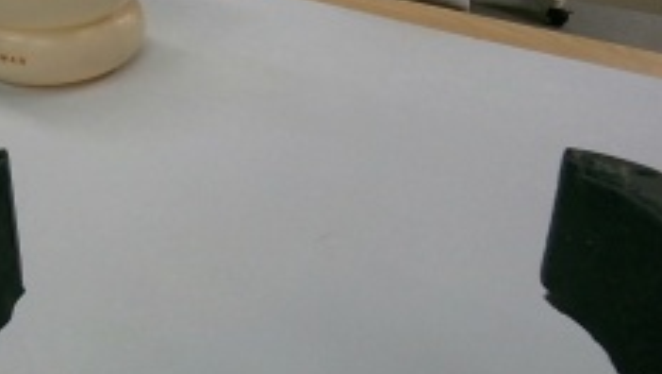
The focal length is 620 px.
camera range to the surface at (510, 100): 0.344 meters
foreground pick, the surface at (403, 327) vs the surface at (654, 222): the surface at (654, 222)
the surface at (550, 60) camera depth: 0.388 meters
